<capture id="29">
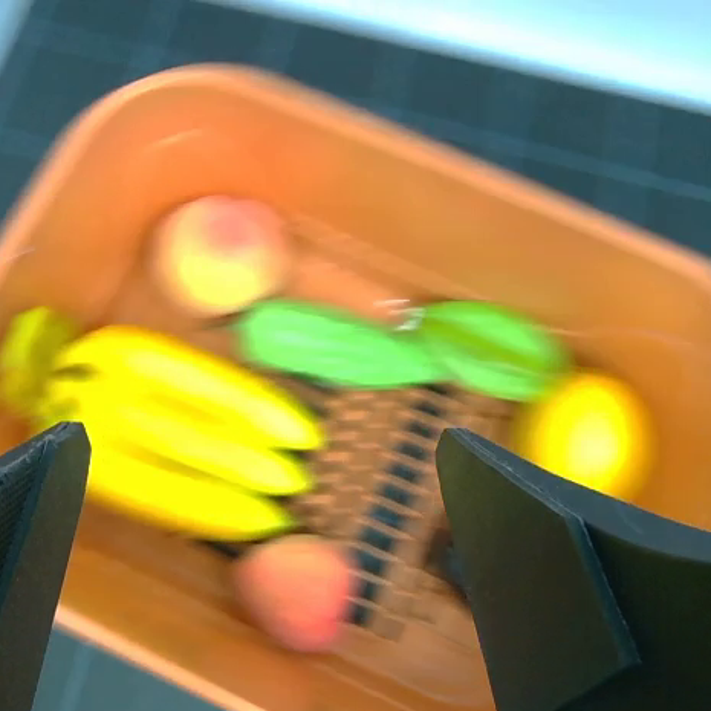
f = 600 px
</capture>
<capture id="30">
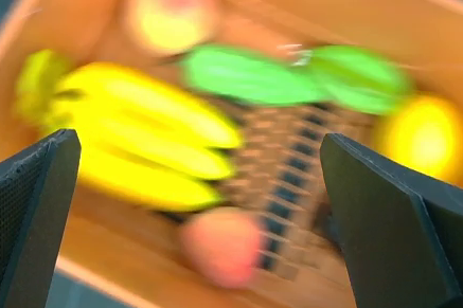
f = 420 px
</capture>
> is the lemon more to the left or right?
Right
